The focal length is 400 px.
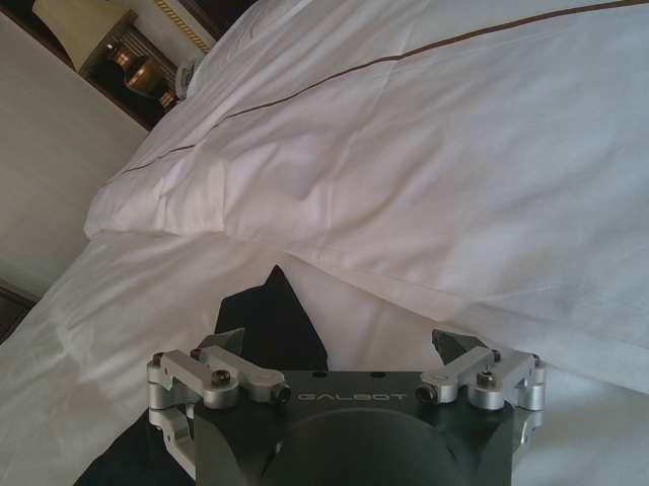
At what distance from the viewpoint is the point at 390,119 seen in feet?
0.937

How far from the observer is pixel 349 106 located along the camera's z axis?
337 mm

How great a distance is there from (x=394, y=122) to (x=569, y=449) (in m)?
0.214

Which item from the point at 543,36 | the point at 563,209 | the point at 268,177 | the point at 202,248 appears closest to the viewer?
the point at 563,209

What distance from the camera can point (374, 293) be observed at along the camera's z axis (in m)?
0.266

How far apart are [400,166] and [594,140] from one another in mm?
106

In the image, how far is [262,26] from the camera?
1.200m

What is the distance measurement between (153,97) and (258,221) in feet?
7.273

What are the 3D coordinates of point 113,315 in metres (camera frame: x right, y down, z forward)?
(-0.333, 0.112, 0.635)

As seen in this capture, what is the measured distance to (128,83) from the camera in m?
2.148

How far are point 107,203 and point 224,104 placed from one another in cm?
63.8

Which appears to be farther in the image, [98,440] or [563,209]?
[98,440]

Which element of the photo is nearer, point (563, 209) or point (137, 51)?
point (563, 209)

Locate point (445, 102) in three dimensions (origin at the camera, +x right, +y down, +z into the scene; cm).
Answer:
(8.1, -9.2, 25.3)

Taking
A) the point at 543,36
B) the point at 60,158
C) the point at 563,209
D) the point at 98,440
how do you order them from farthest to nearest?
the point at 60,158 → the point at 98,440 → the point at 543,36 → the point at 563,209

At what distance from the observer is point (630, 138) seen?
173 millimetres

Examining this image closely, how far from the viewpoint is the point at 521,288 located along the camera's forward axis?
0.598ft

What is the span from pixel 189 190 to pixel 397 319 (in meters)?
0.403

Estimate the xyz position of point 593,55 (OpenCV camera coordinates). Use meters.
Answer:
(0.140, -0.098, 0.202)

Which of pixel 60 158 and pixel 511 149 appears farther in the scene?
pixel 60 158

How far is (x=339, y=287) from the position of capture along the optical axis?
31.2 centimetres

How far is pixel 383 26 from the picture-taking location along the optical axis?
36.6 centimetres

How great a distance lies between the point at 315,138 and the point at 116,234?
39.03 inches
